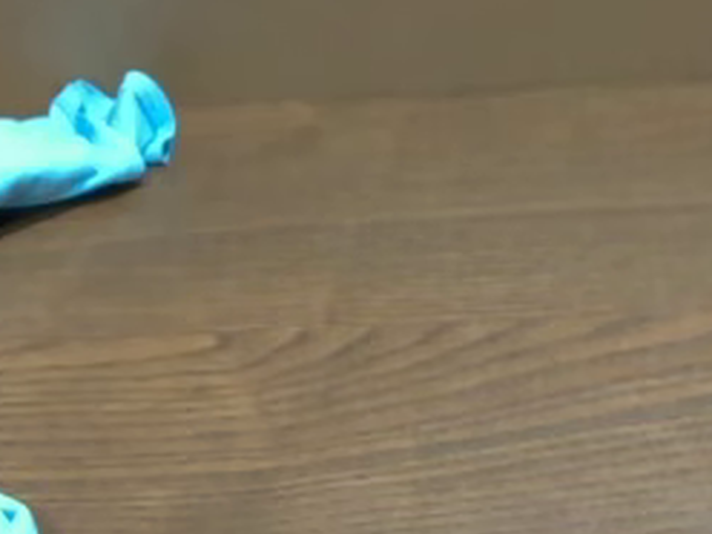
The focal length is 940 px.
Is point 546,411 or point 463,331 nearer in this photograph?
point 546,411

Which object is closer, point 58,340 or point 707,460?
point 707,460

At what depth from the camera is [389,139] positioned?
1.834 feet

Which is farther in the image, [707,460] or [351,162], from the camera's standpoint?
[351,162]

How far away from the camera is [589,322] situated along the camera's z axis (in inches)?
15.53

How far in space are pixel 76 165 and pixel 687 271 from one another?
1.048 ft

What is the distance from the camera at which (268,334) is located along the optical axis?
40.7 cm

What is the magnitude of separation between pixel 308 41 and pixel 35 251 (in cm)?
22.2

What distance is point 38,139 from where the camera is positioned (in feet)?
1.69

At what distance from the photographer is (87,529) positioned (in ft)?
1.06

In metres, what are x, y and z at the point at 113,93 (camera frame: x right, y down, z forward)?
(-0.162, -0.116, 0.619)

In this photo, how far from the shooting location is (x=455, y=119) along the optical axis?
57.5 centimetres

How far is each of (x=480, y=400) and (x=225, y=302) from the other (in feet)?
0.43

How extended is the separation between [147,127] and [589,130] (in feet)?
0.86

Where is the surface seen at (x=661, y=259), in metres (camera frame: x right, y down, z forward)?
(0.141, -0.004, 0.428)

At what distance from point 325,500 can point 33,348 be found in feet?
0.53

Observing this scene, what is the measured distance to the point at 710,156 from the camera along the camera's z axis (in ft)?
1.67

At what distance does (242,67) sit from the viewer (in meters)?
0.61

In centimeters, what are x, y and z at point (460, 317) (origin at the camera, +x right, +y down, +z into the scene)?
(4.5, 2.1, 40.6)

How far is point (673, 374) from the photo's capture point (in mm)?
364

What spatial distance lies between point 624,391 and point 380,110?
0.950 feet

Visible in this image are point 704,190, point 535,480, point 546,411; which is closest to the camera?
point 535,480

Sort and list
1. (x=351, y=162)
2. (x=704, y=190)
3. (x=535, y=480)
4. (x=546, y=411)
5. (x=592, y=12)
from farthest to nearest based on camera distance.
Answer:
(x=592, y=12), (x=351, y=162), (x=704, y=190), (x=546, y=411), (x=535, y=480)
